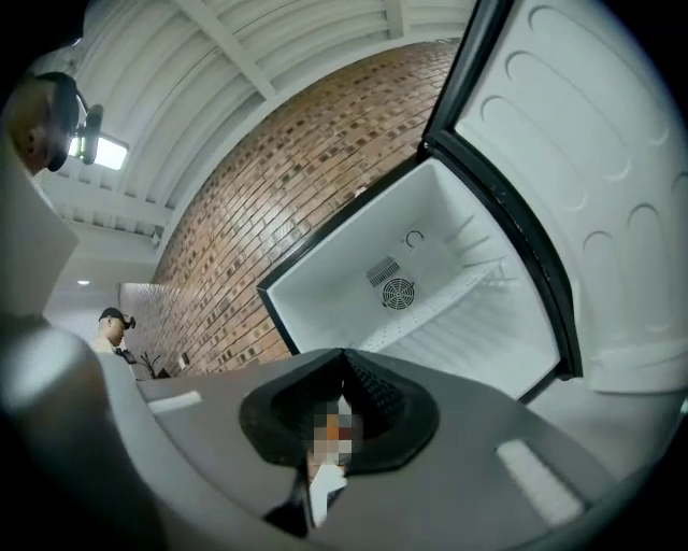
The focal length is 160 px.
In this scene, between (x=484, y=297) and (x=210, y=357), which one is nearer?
(x=484, y=297)

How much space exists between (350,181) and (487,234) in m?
0.569

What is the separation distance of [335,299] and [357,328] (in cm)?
10.5

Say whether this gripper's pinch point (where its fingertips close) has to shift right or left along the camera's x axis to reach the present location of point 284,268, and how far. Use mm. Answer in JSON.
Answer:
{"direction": "left", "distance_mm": 102}

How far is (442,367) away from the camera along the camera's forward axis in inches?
14.38

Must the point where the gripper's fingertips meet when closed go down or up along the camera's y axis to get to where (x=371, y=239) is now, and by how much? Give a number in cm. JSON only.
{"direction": "up", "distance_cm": 12.1}

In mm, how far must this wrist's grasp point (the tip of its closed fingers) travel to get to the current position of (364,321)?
357

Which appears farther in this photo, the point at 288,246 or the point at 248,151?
the point at 248,151

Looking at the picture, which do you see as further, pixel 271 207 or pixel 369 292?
pixel 271 207

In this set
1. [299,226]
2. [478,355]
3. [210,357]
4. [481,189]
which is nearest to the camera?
[481,189]

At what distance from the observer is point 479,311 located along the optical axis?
339 millimetres

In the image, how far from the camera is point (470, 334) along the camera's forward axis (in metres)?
0.346

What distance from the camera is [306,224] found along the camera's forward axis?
672 millimetres

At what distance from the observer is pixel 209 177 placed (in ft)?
3.087

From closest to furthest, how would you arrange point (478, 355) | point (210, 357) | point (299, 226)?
point (478, 355), point (299, 226), point (210, 357)

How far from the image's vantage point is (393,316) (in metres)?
0.419

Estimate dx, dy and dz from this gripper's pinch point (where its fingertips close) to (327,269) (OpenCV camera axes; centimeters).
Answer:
(-3.1, -5.5, 24.6)

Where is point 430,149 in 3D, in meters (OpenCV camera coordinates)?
(0.130, -0.184, 0.195)

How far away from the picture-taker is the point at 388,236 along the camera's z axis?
15.67 inches

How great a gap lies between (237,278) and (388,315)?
0.768m

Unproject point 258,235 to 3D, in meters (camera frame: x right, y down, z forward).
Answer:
(-0.426, -0.175, 0.741)

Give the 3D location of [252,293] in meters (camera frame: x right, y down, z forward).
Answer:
(-0.453, 0.112, 0.729)

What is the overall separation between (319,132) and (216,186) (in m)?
0.802

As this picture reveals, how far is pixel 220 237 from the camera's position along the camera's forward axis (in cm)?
82.4

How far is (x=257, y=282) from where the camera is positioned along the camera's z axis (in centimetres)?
72.4

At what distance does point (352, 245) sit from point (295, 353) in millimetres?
232

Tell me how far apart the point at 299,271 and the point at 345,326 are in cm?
24.1
